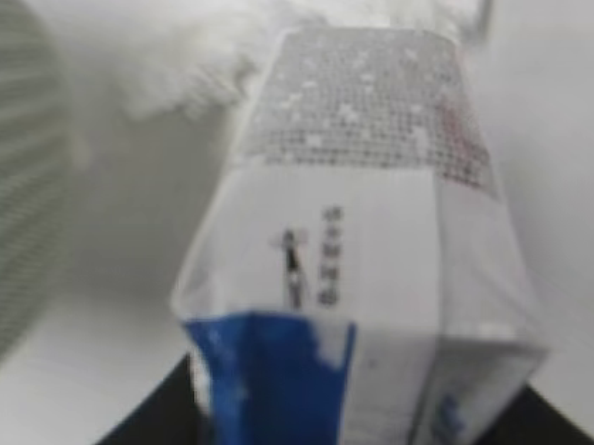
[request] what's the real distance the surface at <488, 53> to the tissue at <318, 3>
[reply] About 0.085m
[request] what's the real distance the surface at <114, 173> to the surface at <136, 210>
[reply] About 0.022m
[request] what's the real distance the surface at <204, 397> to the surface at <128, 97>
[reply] About 0.300m
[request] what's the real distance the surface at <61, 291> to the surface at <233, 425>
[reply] About 0.331m
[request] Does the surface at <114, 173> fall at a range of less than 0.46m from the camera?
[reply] Yes
